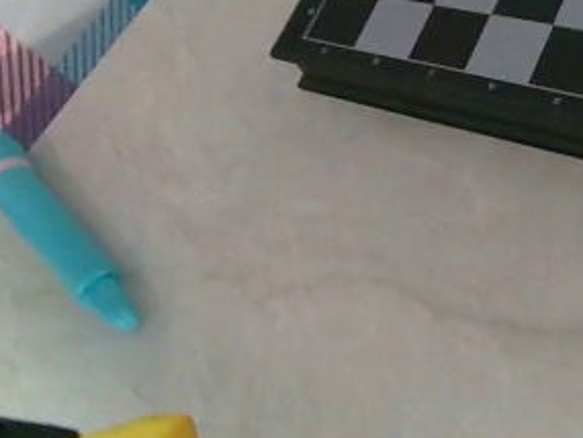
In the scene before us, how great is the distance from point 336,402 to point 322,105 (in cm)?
20.0

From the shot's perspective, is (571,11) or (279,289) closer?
(571,11)

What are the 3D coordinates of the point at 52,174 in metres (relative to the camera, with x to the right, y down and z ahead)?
(-0.179, -0.035, 0.643)

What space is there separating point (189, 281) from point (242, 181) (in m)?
0.074

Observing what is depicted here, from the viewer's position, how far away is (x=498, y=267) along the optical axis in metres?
0.437

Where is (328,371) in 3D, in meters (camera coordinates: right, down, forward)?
(0.022, 0.085, 0.463)

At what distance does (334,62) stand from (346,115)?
43 millimetres

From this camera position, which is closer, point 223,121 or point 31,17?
point 223,121

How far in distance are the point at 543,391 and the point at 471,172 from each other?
0.135 metres

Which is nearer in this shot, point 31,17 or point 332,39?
point 332,39

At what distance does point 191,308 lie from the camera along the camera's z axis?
0.528m

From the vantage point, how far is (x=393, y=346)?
0.449m

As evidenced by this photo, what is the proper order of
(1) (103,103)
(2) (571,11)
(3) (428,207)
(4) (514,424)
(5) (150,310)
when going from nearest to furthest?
1. (4) (514,424)
2. (2) (571,11)
3. (3) (428,207)
4. (5) (150,310)
5. (1) (103,103)

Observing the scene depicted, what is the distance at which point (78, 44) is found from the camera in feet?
2.387

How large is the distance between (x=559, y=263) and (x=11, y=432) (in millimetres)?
312

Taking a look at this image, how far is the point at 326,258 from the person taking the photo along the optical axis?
1.620 ft

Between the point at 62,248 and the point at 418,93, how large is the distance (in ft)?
0.846

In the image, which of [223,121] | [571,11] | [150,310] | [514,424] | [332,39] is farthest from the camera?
[223,121]

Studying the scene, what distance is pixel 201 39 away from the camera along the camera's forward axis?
2.059 feet

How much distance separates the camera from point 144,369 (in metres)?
0.526

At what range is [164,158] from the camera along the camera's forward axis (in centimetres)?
59.4

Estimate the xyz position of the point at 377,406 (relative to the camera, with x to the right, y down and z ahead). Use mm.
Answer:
(47, 101, 441)

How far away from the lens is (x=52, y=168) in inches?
25.41
